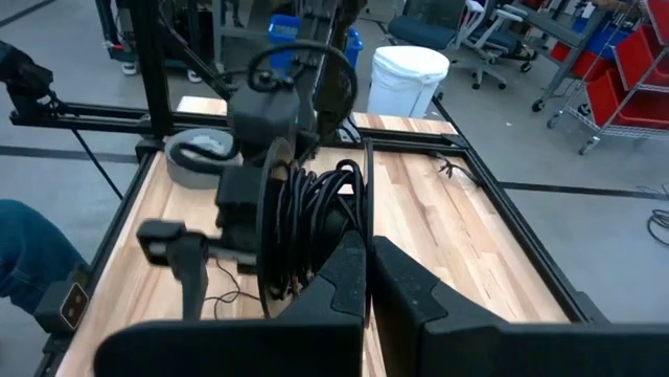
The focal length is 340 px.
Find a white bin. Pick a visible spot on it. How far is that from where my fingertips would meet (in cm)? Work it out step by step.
Where the fingertips would meet: pixel (369, 247), depth ≈ 10.9 cm
White bin: pixel (410, 67), depth ≈ 181.0 cm
Forward = object depth − fingertip depth = 181.0 − 10.9 = 170.1 cm
Right of the fingertips ≈ 38.7 cm
Down from the fingertips ≈ -67.5 cm
Total distance = √(forward² + right² + down²) = √(170.1² + 38.7² + (-67.5)²) = 187.1 cm
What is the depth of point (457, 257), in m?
0.613
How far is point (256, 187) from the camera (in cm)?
26.6
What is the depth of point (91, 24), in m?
2.868
